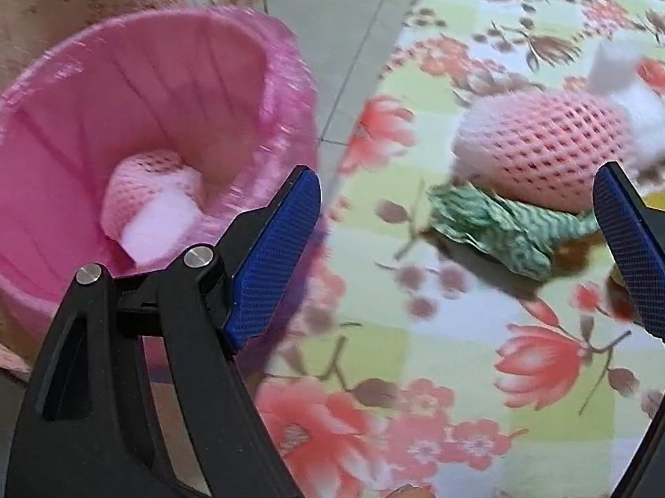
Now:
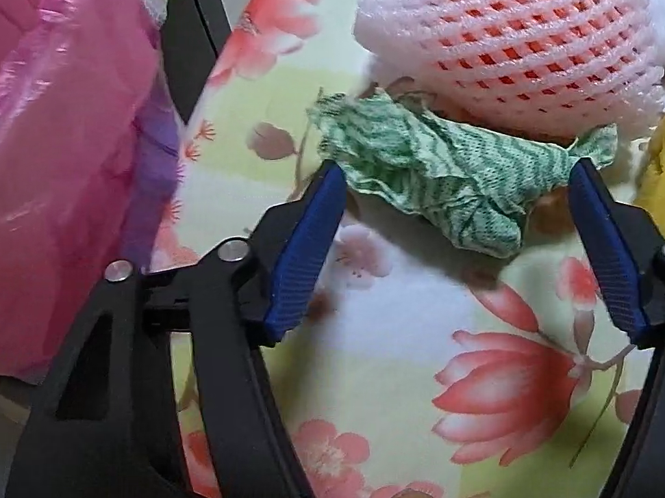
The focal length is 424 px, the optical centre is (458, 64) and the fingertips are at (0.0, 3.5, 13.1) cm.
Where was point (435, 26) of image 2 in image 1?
[503, 147]
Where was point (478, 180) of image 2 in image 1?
[527, 231]
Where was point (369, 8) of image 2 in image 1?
[463, 134]
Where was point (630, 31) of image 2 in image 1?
[618, 148]
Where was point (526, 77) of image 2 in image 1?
[554, 177]
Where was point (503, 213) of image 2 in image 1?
[541, 251]
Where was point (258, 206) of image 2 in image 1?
[387, 251]
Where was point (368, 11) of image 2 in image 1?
[463, 136]
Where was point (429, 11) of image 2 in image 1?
[498, 137]
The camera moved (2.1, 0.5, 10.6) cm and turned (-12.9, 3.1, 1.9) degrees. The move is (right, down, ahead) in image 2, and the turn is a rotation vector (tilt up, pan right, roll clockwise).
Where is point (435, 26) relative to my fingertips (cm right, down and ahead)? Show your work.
Same point in image 1: (503, 147)
Lens distortion: small
Without the rotation = (503, 147) rotated by (12.9, -3.1, -1.9) degrees = (480, 49)
Parallax in x = 480 − 435 = 45 px
Pixels from centre = 480 − 458 = 22 px
Depth = (focal length × move right − pixels from centre × move ahead) ÷ parallax = (424 × 2.1 − 22 × 10.6) ÷ 45 = (890.4 − 233.2) ÷ 45 = 657.2 ÷ 45 = 14.6 cm
Right of the camera = (x − centre x) × depth ÷ focal length = (435 − 458) × 14.6 ÷ 424 = -0.8 cm
Down from the camera = (y − centre y) × depth ÷ focal length = (26 − 64) × 14.6 ÷ 424 = -1.3 cm
From the fingertips = (right, down, depth) − fingertips = (-0.8, -1.3, 14.6) − (0.0, 3.5, 13.1) = (-0.8, -4.8, 1.5) cm
Is that point where the fingertips would close? no
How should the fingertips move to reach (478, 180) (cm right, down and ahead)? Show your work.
Same point in image 1: (527, 231)
Lens distortion: too large to triangulate
Estimated depth ≈ 12.2 cm
Right of the camera = (x − centre x) × depth ÷ focal length = (478 − 458) × 12.2 ÷ 424 = 0.6 cm
Down from the camera = (y − centre y) × depth ÷ focal length = (180 − 64) × 12.2 ÷ 424 = 3.3 cm
From the fingertips = (right, down, depth) − fingertips = (0.6, 3.3, 12.2) − (0.0, 3.5, 13.1) = (0.6, -0.2, -0.9) cm
Is that point where the fingertips would close? yes
